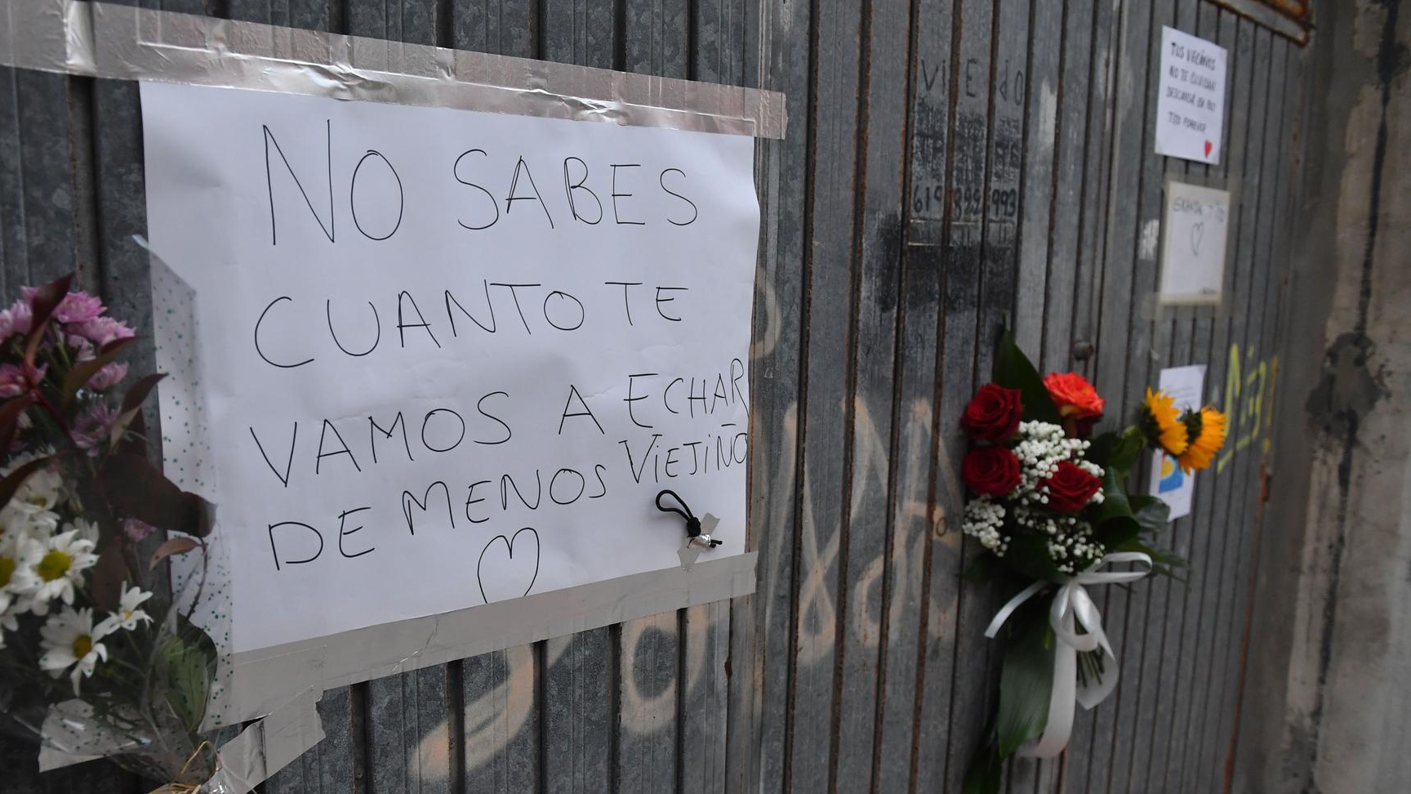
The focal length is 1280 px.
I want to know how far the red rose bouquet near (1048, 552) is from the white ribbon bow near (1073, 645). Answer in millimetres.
I get 120 mm.
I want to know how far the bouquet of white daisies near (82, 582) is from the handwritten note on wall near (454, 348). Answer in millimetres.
I get 305 mm.
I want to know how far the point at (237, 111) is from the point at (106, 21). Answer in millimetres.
I get 89 mm.
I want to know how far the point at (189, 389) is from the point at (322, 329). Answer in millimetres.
I get 97 mm.
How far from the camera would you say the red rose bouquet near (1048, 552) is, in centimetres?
The depth is 137.8 cm.
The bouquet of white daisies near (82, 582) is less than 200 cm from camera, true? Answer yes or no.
Yes.
